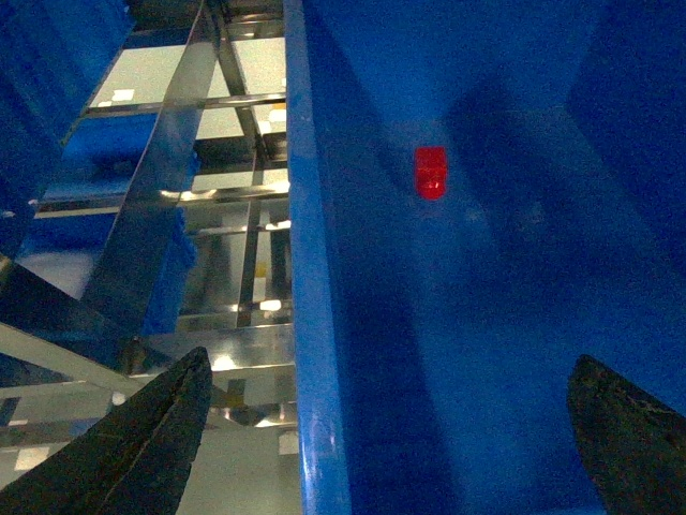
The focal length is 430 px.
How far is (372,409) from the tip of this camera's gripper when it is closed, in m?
0.249

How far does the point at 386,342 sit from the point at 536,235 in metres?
0.198

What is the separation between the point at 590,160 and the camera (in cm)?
49.5

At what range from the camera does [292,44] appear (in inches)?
13.59

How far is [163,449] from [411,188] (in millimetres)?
431

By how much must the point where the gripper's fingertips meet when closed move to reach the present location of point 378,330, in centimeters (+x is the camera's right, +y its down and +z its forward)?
(1.6, 3.4, 27.3)

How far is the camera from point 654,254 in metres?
0.412

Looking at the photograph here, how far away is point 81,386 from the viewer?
1.233 ft

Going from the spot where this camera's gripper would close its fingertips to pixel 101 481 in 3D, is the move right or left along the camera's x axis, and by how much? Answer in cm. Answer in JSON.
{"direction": "left", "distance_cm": 4.5}

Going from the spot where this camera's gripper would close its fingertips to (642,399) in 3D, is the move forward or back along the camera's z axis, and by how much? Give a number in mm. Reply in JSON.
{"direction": "back", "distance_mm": 20}

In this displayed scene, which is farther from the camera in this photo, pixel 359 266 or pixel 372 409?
pixel 359 266

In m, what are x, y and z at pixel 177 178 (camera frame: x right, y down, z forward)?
(-0.228, -0.116, 0.566)

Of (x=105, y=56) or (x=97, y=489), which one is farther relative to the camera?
(x=105, y=56)

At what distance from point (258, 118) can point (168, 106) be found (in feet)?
1.868

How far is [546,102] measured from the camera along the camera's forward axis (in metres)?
0.550

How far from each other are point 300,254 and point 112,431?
150mm

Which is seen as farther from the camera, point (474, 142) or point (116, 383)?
point (474, 142)

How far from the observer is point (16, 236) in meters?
0.450

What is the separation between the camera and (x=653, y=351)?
355 millimetres

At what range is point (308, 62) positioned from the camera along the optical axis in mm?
324

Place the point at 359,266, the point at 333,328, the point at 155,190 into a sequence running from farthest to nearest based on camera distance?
the point at 155,190 > the point at 359,266 > the point at 333,328

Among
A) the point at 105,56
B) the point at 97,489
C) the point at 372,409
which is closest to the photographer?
the point at 97,489

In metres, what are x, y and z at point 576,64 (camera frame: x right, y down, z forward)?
(0.275, -0.244, 0.516)

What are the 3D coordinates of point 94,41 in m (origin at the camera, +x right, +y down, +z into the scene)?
(-0.403, -0.356, 0.673)

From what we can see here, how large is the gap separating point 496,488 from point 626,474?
0.253m

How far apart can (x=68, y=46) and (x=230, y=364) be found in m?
0.539

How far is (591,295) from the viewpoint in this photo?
38.9 cm
